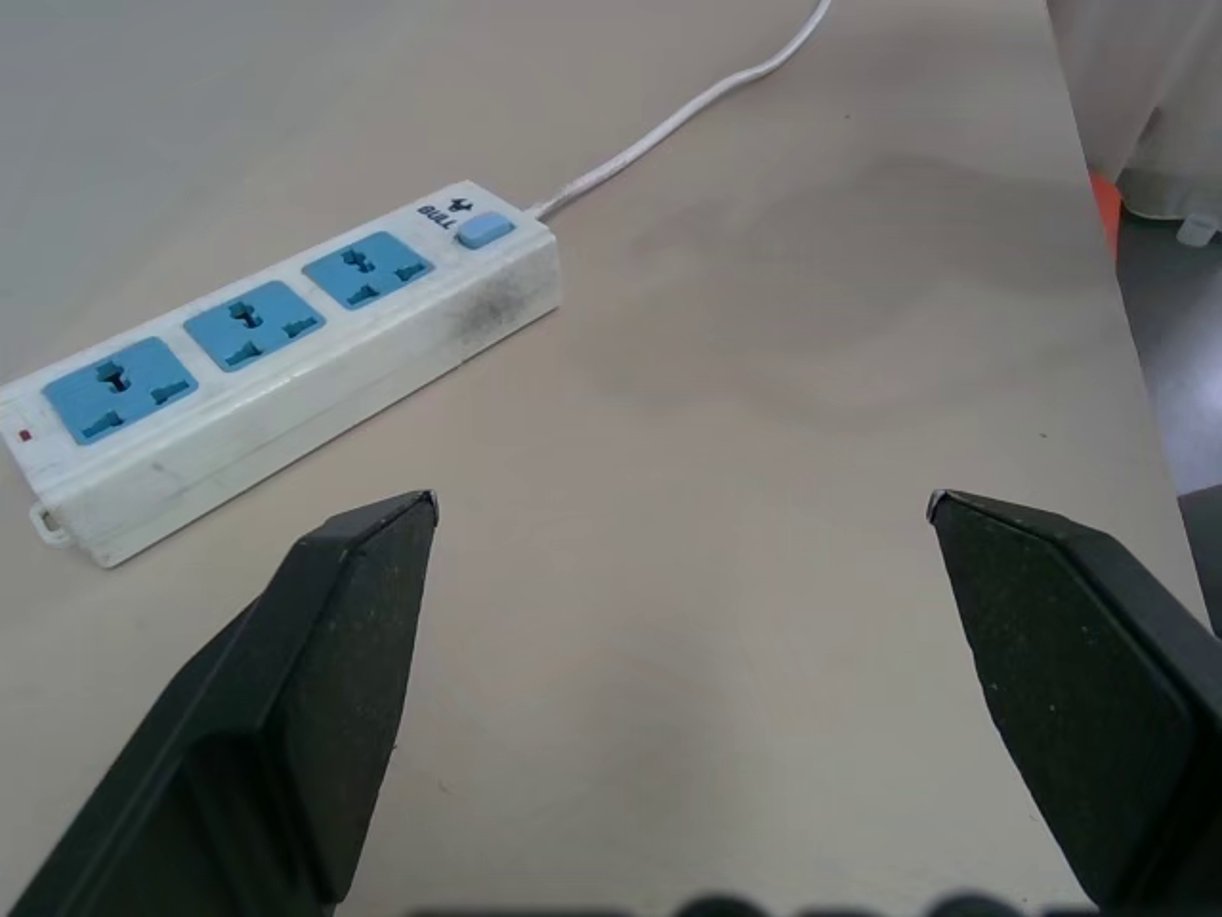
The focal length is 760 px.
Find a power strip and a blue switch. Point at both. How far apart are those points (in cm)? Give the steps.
Power strip: pixel (155, 425), depth ≈ 18.9 cm
Blue switch: pixel (482, 230), depth ≈ 24.3 cm
Offset across the image ≈ 9.9 cm
Depth offset = 24.3 − 18.9 = 5.4 cm
Distance = √(offset across the image² + depth offset²) = √(9.9² + 5.4²) = 11.3 cm
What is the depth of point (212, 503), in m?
0.209
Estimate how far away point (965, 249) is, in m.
0.303
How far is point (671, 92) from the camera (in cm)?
38.2
